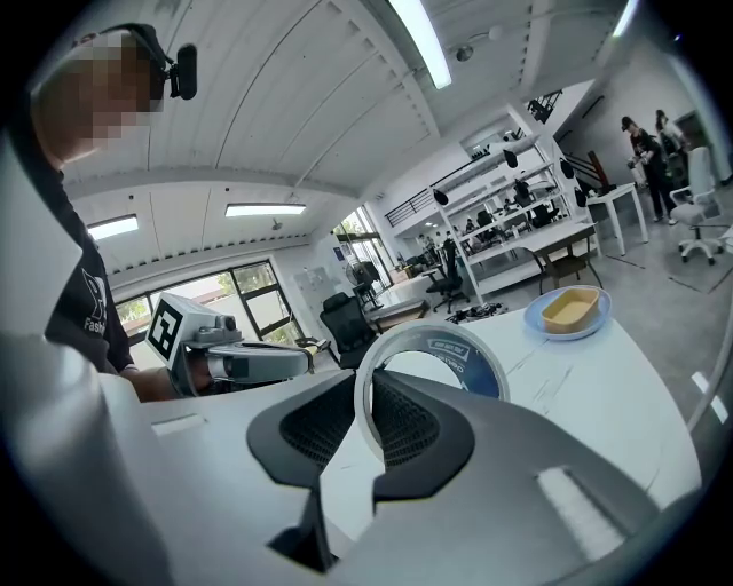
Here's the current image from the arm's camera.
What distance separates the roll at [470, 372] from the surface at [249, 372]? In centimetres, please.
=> 20.0 centimetres
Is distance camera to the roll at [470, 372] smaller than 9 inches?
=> yep
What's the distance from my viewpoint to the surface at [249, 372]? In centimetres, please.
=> 14.3 centimetres
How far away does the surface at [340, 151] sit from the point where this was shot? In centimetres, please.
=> 212.6 centimetres
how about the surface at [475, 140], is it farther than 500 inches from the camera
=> nope
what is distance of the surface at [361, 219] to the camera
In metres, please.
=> 5.728 metres
